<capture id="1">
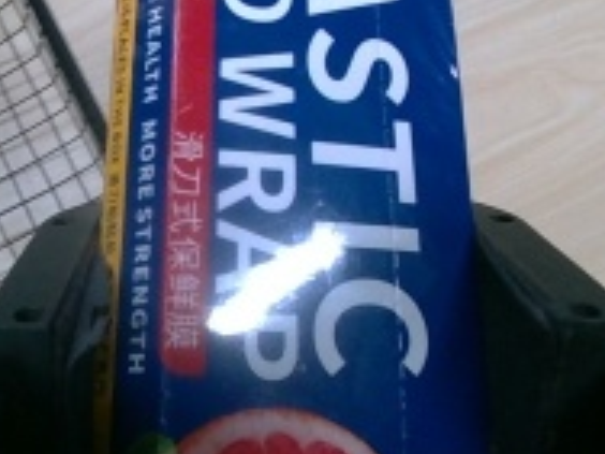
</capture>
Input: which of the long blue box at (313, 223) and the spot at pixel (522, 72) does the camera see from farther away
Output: The spot at pixel (522, 72) is further away.
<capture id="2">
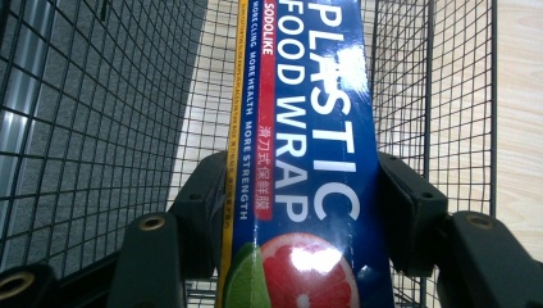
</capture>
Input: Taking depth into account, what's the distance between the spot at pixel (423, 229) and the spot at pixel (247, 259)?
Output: I get 0.047 m.
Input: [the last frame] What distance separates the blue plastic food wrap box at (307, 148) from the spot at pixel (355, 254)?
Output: I'd say 0.034 m.
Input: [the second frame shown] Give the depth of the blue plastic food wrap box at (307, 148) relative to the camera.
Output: Maybe 0.089 m.
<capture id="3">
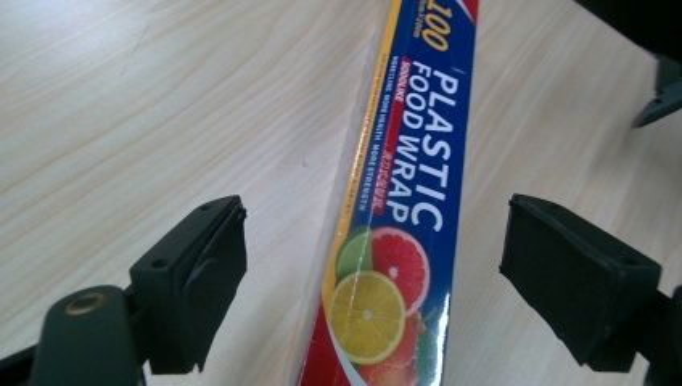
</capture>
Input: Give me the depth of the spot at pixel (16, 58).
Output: Around 0.189 m.
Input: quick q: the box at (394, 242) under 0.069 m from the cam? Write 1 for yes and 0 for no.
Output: 0
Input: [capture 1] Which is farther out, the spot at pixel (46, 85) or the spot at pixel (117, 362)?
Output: The spot at pixel (46, 85) is farther.
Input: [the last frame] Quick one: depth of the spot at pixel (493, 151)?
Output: Around 0.226 m.
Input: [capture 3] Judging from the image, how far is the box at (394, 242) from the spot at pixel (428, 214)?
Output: Roughly 0.020 m in a straight line.
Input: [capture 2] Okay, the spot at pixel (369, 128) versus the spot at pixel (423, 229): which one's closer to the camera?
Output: The closer one is the spot at pixel (423, 229).
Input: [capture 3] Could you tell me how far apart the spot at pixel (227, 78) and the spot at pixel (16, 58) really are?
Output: Roughly 0.110 m in a straight line.
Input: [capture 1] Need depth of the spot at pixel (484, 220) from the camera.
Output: It's roughly 0.099 m from the lens.
